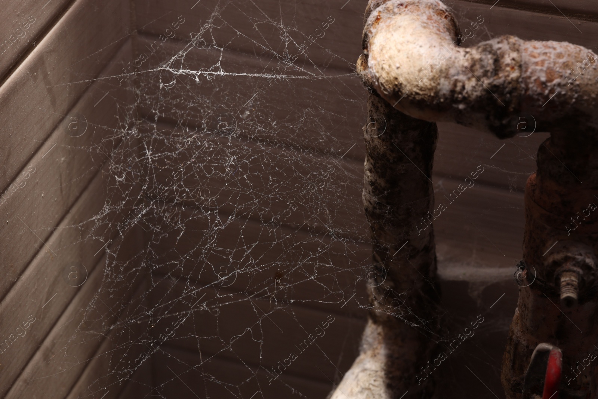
required jaw opening for the small pipe nozzle - 0.008 meters
the small pipe nozzle distance from lens - 0.381 meters
